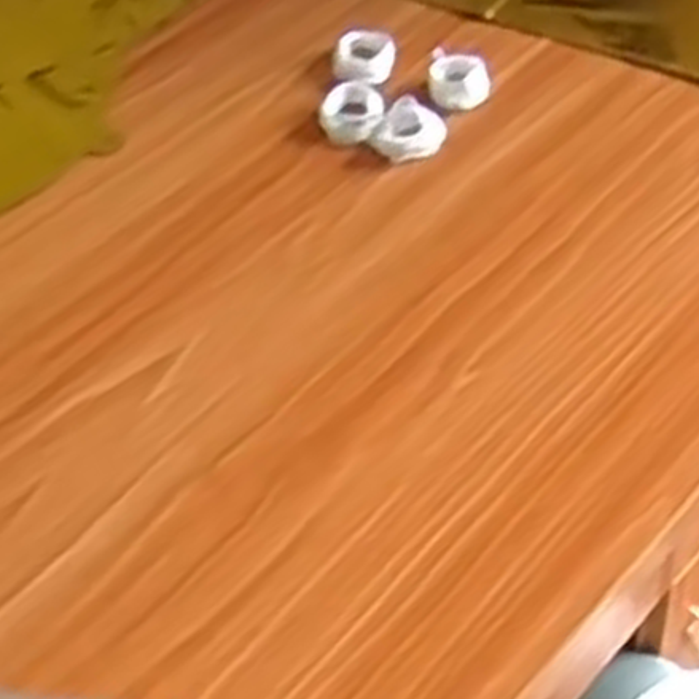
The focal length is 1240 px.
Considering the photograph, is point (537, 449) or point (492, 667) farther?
point (537, 449)

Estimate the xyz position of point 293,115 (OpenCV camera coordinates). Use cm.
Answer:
(-2.5, -10.9, 58.8)

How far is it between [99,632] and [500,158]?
0.870 ft

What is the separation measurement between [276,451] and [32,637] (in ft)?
0.34

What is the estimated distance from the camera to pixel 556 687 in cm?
56.9

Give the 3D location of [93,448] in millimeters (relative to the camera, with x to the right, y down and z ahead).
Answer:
(-95, 37, 484)

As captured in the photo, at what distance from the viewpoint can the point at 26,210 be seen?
57.2cm

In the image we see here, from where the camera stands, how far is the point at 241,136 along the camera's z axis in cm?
58.5

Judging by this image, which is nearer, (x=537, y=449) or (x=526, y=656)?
(x=526, y=656)

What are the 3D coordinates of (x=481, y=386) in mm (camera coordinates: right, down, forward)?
(52, 14, 482)

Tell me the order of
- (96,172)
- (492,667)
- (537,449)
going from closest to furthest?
1. (492,667)
2. (537,449)
3. (96,172)

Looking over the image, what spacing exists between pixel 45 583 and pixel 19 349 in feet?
0.37

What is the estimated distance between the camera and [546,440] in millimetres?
463

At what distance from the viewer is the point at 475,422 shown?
1.546 ft

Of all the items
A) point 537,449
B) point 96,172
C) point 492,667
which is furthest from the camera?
point 96,172

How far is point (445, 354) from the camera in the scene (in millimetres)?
494

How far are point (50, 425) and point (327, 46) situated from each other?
0.781 ft

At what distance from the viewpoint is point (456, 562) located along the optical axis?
0.43 metres

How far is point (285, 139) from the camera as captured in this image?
1.898 ft

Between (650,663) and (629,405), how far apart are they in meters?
0.26

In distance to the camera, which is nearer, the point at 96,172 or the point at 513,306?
the point at 513,306

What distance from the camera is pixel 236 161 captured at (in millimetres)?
573

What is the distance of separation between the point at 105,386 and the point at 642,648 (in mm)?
342
